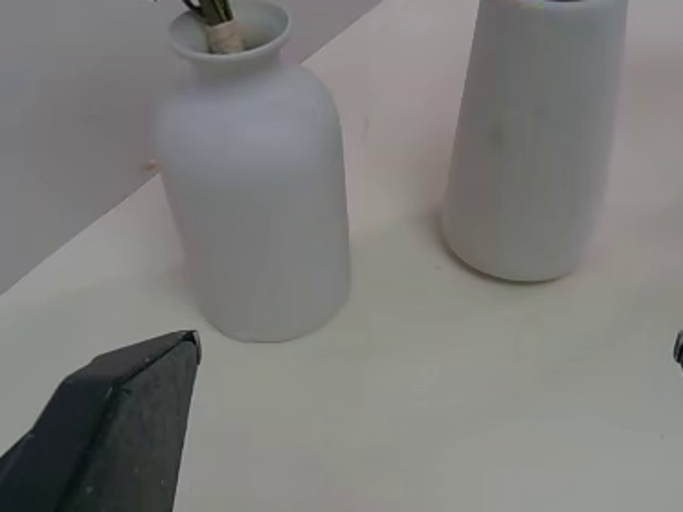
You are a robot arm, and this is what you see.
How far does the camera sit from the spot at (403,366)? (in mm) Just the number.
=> 328
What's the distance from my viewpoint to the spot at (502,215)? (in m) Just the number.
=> 0.331
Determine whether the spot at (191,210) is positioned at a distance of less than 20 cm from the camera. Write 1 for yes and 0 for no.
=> 0
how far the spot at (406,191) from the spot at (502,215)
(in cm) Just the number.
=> 8.9
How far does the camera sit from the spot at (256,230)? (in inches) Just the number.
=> 11.8
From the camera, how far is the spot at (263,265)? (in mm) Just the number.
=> 313
